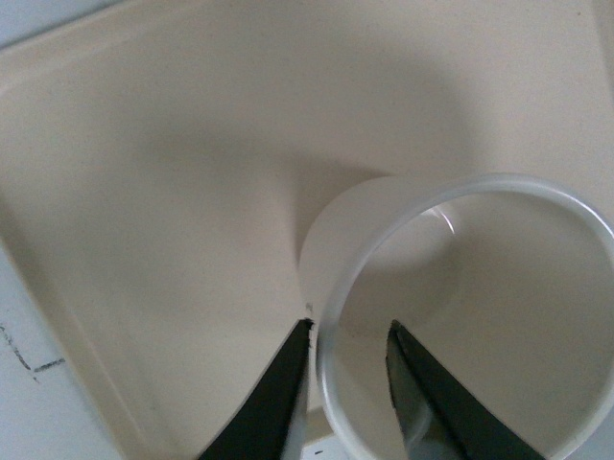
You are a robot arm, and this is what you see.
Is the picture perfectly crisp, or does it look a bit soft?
It looks a bit soft, with slightly blurry edges.
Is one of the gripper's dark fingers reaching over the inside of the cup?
Yes, one of the dark fingers extends over the cup's opening.
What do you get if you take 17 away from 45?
Taking 17 away from 45 leaves 28.
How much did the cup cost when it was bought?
The photo can't tell me what the cup cost.
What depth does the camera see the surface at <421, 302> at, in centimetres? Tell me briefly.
Roughly 18.5 centimetres from the viewpoint.
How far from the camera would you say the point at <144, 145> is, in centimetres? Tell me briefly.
Maybe 16.4 centimetres.
